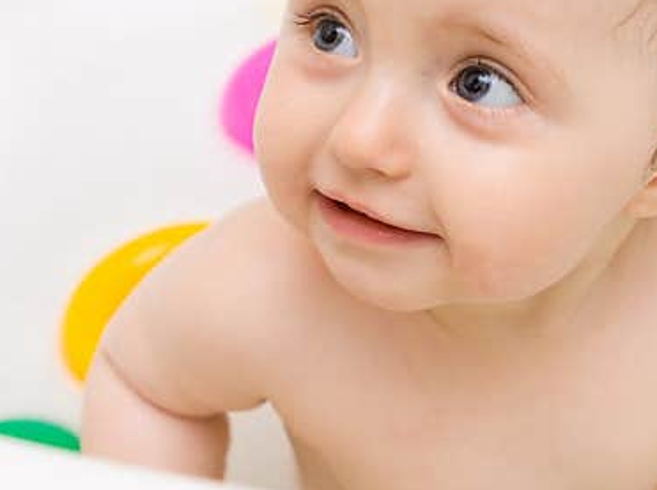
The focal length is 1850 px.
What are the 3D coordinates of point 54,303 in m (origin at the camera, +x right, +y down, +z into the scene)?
(-0.17, 0.04, 1.19)

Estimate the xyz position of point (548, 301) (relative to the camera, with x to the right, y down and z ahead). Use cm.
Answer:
(10, 3, 82)

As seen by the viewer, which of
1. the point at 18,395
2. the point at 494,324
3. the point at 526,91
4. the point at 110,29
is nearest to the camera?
the point at 526,91

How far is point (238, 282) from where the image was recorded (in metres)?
0.84

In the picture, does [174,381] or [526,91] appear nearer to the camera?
[526,91]

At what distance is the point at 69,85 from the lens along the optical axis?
4.36 ft

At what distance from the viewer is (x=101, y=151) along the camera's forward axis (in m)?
1.30

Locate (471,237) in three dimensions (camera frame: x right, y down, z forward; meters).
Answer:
(0.05, 0.00, 0.69)

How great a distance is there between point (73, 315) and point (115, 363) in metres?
0.29

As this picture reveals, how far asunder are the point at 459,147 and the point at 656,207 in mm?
136

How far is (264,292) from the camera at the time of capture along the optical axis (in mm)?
835

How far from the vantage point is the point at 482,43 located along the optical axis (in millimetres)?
659

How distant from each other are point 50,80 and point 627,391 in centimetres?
61

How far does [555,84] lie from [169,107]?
2.23ft

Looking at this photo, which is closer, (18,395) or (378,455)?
(378,455)

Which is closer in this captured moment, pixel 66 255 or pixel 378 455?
pixel 378 455

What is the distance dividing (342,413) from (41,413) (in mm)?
329

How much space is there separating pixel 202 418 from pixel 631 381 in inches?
8.3

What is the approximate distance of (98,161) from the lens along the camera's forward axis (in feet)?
4.23

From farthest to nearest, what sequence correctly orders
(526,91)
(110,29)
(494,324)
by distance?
1. (110,29)
2. (494,324)
3. (526,91)

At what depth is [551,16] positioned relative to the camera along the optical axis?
0.66 metres

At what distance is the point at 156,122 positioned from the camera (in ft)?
4.31

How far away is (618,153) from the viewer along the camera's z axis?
700 mm
